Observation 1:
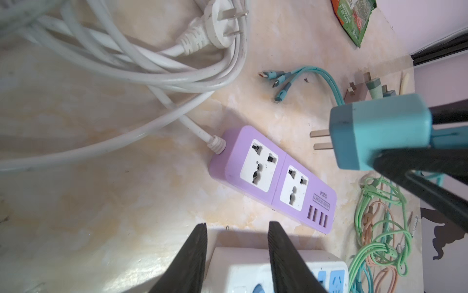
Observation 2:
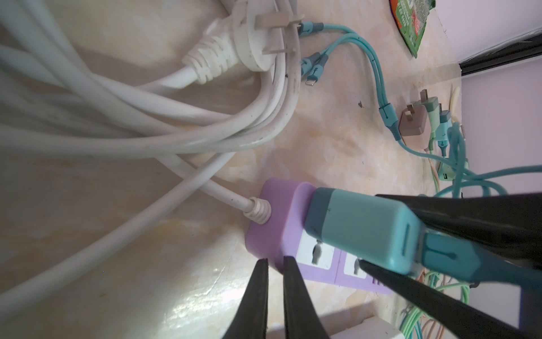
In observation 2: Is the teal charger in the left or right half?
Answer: right
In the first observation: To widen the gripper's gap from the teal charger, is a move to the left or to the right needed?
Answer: left
